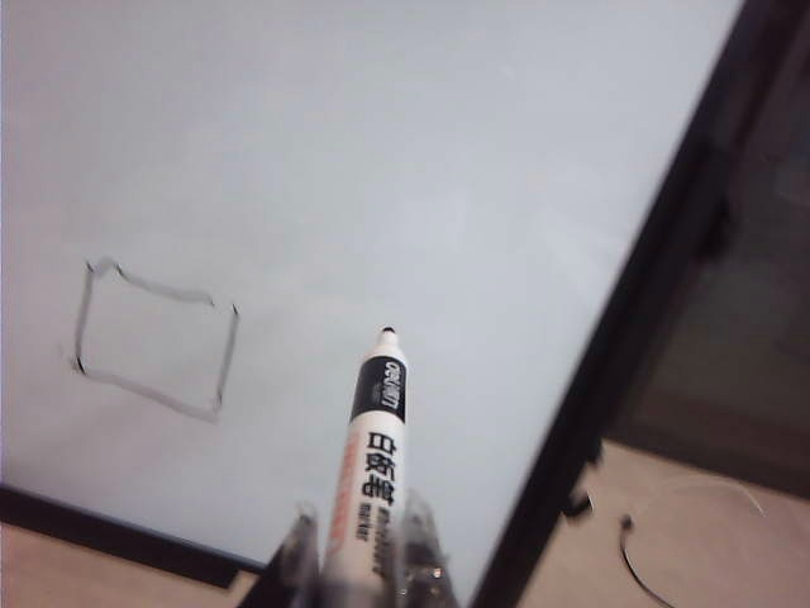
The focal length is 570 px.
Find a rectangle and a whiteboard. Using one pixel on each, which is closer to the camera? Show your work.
Rectangle: at (155, 338), depth ≈ 48.4 cm
Whiteboard: at (380, 153), depth ≈ 40.0 cm
Compare the depths: 40.0 < 48.4
Answer: whiteboard
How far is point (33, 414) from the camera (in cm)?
53.3
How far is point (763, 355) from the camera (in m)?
2.073
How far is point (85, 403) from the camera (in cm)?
51.9
